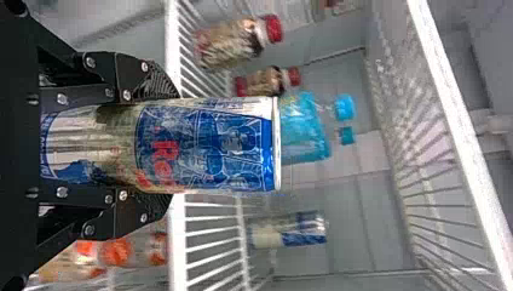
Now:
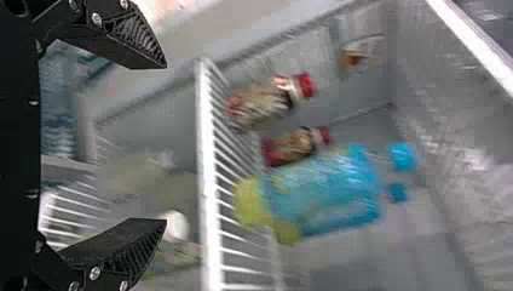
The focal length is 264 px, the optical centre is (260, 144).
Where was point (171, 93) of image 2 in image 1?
[142, 23]
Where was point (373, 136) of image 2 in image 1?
[342, 79]
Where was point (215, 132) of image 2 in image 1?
[183, 71]
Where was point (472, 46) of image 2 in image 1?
[414, 14]
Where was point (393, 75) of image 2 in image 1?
[368, 20]
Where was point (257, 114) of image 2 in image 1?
[224, 56]
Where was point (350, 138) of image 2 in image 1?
[321, 79]
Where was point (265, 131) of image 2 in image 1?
[239, 68]
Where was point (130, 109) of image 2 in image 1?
[100, 37]
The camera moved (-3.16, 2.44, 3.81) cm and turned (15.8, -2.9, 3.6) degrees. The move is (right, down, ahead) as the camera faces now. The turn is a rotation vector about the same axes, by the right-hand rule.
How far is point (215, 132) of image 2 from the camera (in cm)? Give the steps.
In image 1: (183, 71)
Lens distortion: small
With the camera's turn undone = (183, 71) rotated by (-15.8, 2.9, -3.6) degrees = (198, 150)
Disparity in y = 150 - 132 = 18 px
Pixels from centre = 150 - 144 = 6 px
Depth = (focal length · move down - pixels from centre · move ahead) / disparity = (264 · 2.44 - 6 · 3.81) / 18 = (644.16 - 22.86) / 18 = 621.3 / 18 = 34.5 cm
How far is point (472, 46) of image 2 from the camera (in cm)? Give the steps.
In image 1: (414, 14)
Lens distortion: small
With the camera's turn undone = (414, 14) rotated by (-15.8, 2.9, -3.6) degrees = (411, 84)
Disparity in x = 411 - 472 = -61 px
Pixels from centre = 411 - 260 = 151 px
Depth = (focal length · move right - pixels from centre · move ahead) / disparity = (264 · (-3.16) - 151 · 3.81) / (-61) = (-834.24 - 575.31) / (-61) = -1409.55 / (-61) = 23.1 cm
